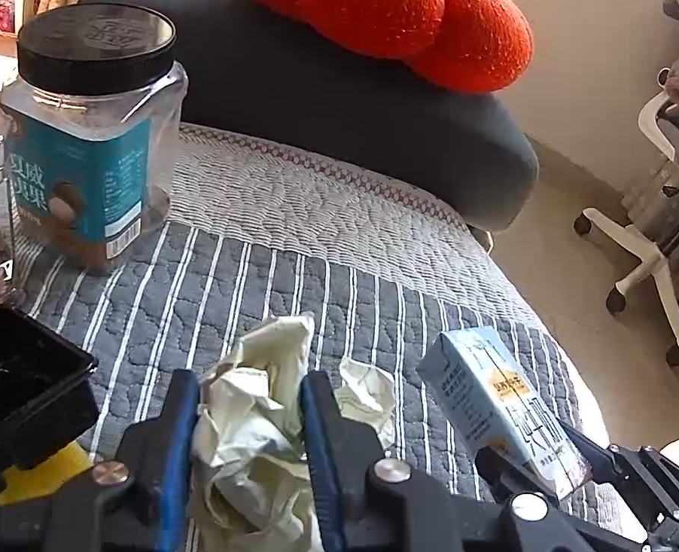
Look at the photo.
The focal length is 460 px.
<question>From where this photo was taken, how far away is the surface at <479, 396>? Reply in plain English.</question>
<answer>About 23 cm from the camera.</answer>
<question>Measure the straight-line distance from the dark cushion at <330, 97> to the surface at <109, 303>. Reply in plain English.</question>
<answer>My estimate is 29 cm.</answer>
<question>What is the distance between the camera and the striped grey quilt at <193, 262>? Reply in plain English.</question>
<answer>The camera is 32 cm from the striped grey quilt at <193, 262>.</answer>
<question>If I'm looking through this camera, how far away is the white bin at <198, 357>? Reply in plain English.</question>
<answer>I'd need a view that shows the white bin, and this one doesn't.</answer>
